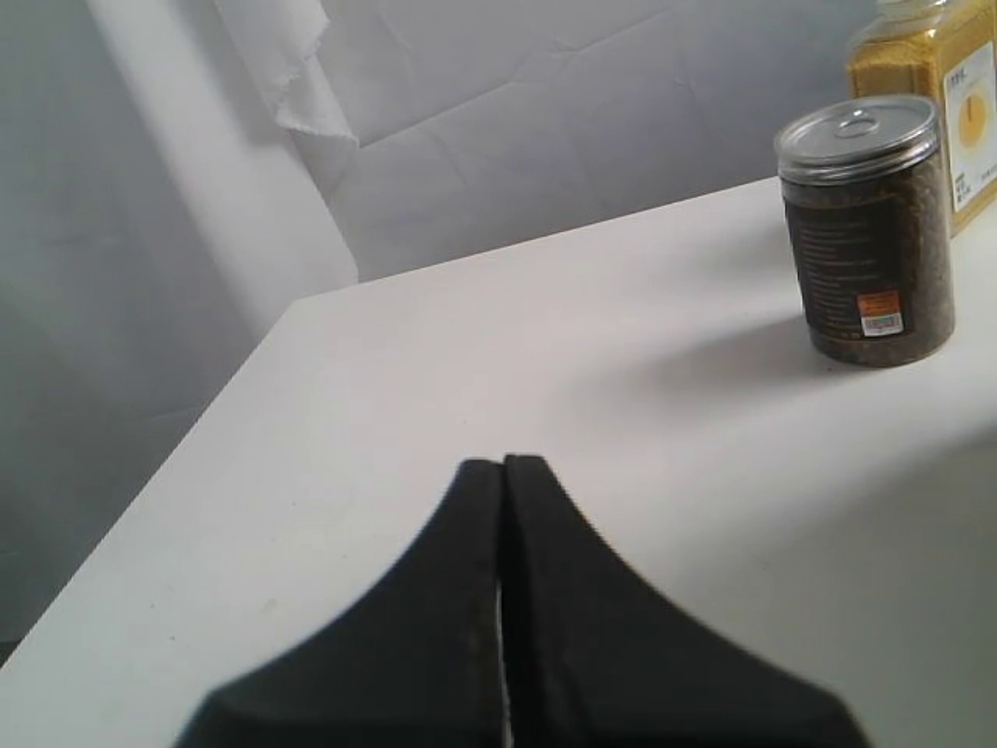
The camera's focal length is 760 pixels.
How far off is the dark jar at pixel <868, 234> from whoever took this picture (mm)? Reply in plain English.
About 354 millimeters.
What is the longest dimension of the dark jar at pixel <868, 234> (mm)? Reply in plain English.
It's about 134 millimeters long.
